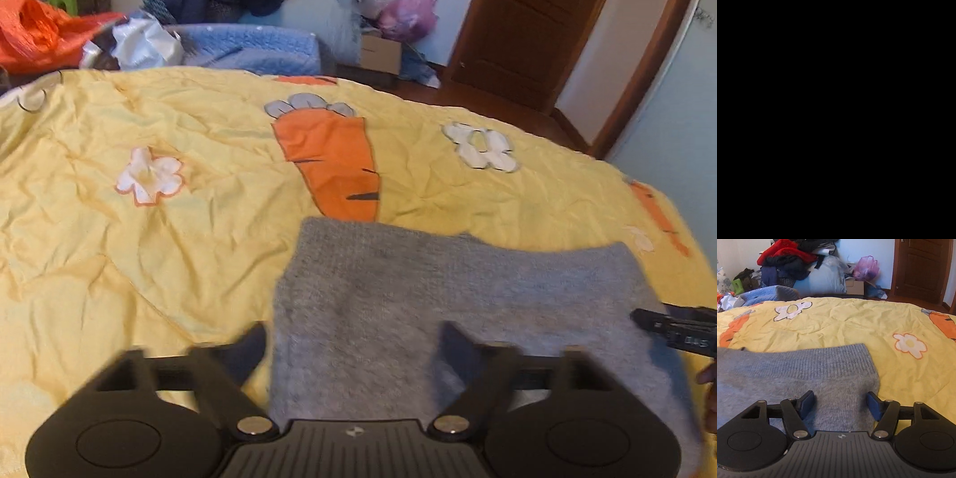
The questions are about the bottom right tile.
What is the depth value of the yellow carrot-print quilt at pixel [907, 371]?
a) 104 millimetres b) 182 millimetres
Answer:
b
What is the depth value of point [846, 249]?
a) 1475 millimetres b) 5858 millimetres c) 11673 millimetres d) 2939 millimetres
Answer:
a
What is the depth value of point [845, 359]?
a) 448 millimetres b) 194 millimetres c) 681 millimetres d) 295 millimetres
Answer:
b
